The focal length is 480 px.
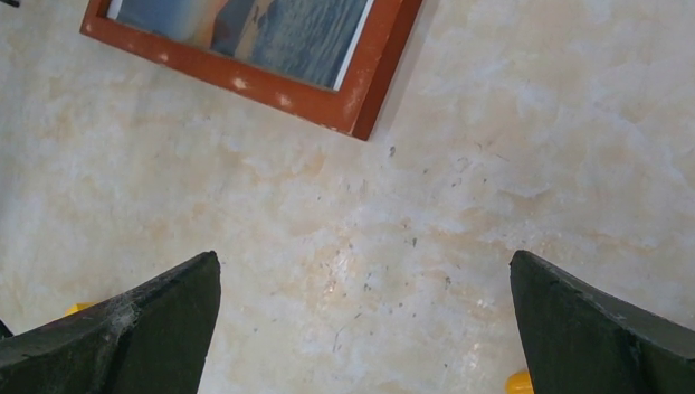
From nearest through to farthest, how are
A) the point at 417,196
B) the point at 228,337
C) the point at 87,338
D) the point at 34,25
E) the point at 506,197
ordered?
1. the point at 87,338
2. the point at 506,197
3. the point at 417,196
4. the point at 228,337
5. the point at 34,25

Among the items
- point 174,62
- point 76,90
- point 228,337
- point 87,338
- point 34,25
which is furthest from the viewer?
point 34,25

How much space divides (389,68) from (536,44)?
3.37 inches

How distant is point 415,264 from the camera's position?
0.28m

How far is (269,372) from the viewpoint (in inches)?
12.67

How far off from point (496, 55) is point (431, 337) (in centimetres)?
16.0

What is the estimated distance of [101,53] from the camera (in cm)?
47.7

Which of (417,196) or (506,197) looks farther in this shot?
(417,196)

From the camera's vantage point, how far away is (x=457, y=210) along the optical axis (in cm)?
26.5

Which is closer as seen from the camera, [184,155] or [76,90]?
[184,155]

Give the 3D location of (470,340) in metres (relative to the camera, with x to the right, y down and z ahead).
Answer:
(0.066, 0.076, 0.253)

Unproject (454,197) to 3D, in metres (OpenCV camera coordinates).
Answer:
(0.060, 0.000, 0.267)

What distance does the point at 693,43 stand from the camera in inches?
8.35

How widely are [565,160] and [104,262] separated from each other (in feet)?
1.26

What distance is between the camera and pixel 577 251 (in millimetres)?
229

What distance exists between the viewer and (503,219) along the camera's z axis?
251 millimetres

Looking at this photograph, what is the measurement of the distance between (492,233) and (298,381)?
6.12 inches

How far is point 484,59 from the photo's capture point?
0.874ft

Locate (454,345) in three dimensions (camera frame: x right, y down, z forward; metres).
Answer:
(0.058, 0.080, 0.257)

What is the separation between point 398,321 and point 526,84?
5.89 inches

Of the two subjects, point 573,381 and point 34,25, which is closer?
point 573,381

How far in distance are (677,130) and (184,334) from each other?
8.74 inches

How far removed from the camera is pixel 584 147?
233mm
